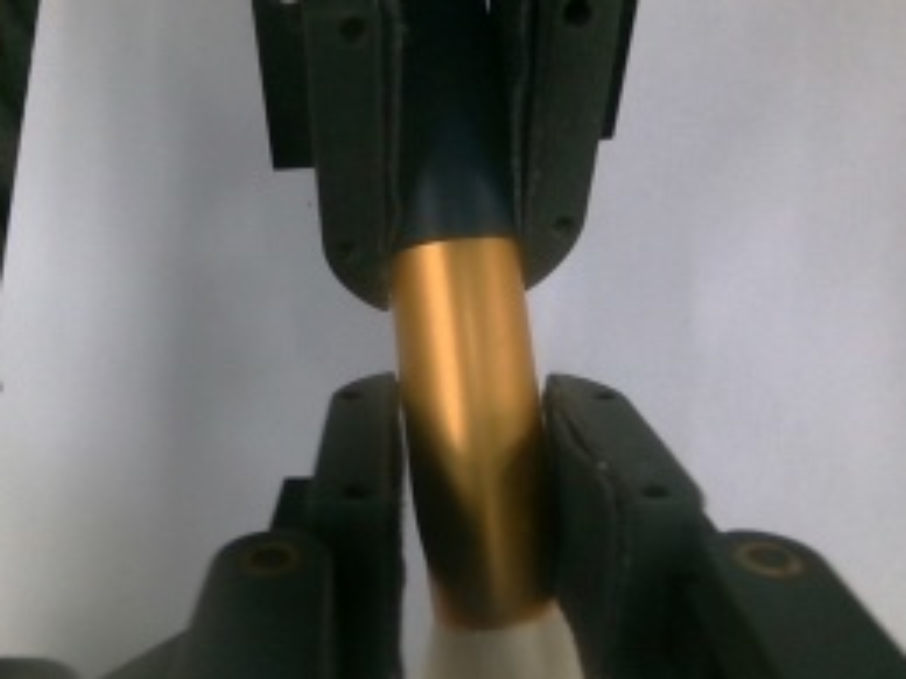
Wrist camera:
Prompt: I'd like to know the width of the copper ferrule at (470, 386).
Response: 0.6 in

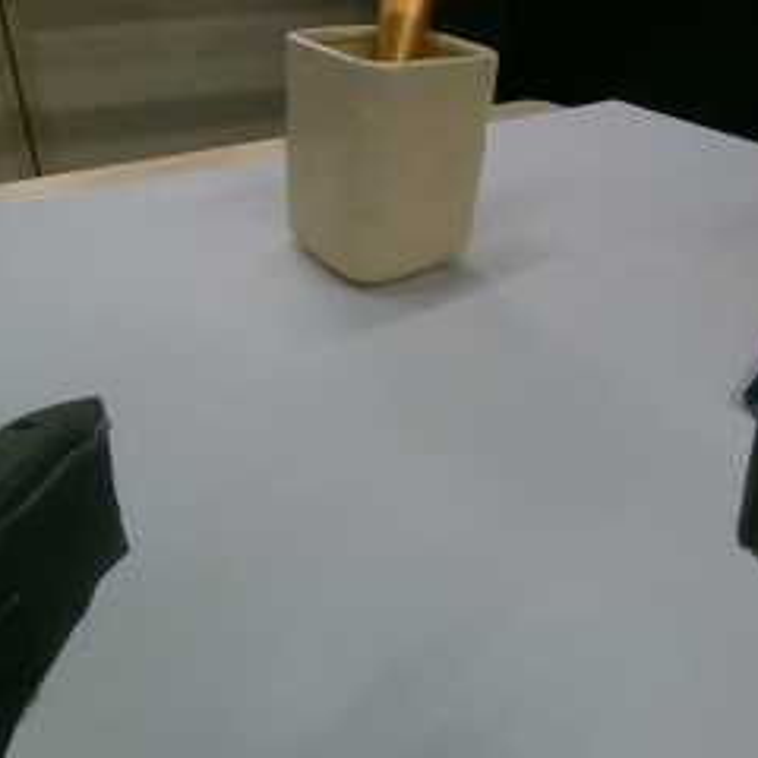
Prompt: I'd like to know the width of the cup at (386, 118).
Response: 3.7 in

